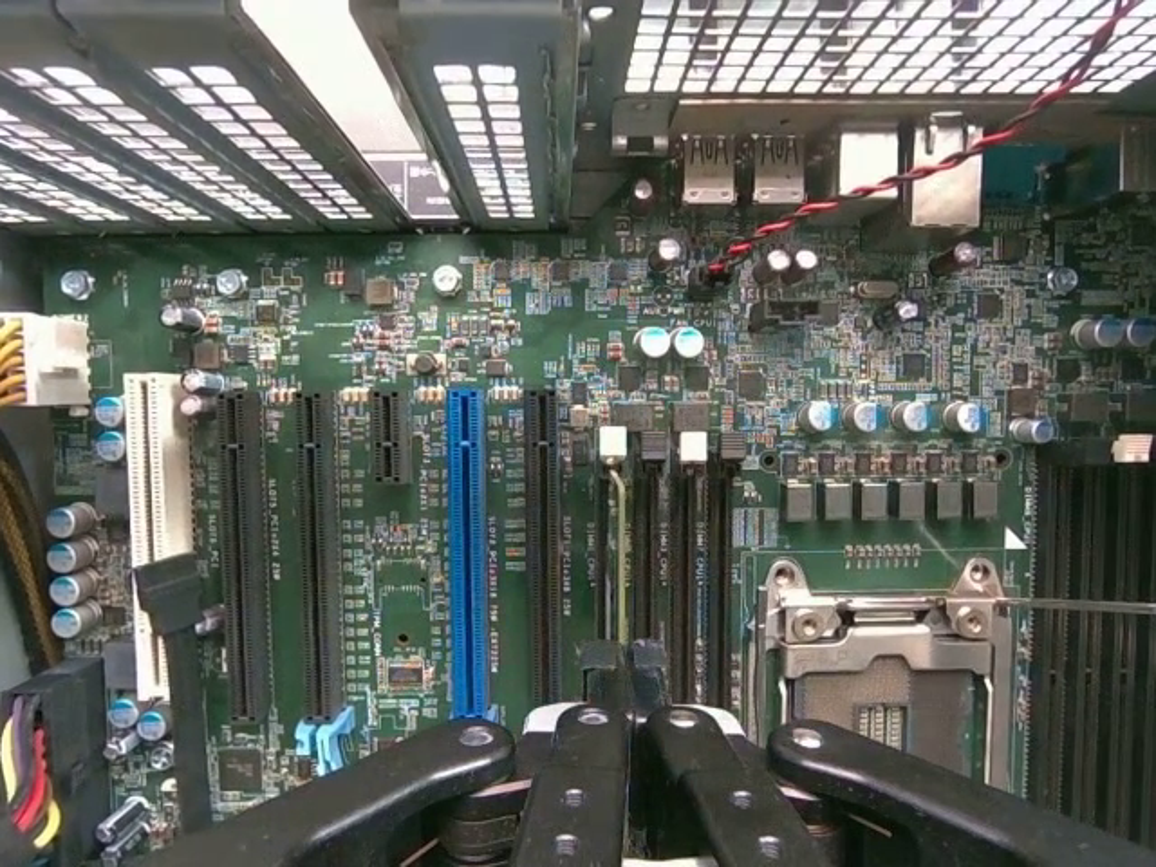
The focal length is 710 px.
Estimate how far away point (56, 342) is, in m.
0.18
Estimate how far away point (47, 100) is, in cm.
10.9
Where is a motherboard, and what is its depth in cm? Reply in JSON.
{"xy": [443, 461], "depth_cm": 19.8}
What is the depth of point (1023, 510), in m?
0.20
